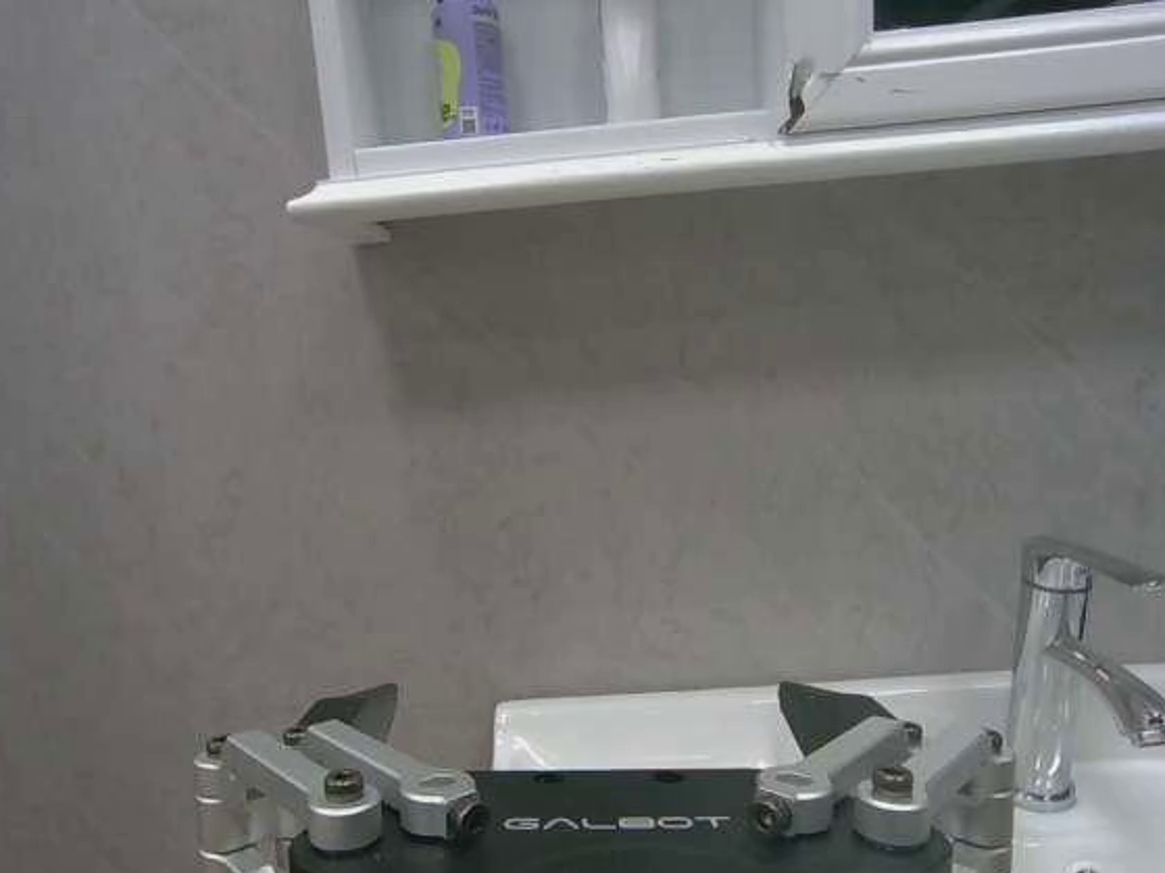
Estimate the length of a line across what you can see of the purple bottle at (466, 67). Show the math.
Actual span ≈ 3.9 cm
Opposite edges: (440, 69), (500, 65)
Span in the image = √((500 − 440)² + (69 − 65)²) = 60 px
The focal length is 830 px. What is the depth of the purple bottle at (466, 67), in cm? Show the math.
Distance = focal length × actual span ÷ span in the image = 830 × 3.9 ÷ 60 = 54.0 cm
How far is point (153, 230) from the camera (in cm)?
62.3
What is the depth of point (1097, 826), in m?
0.565
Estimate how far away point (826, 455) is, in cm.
62.3
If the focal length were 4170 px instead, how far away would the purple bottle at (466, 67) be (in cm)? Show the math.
Distance = focal length × actual span ÷ span in the image = 4170 × 3.9 ÷ 60 = 271.1 cm
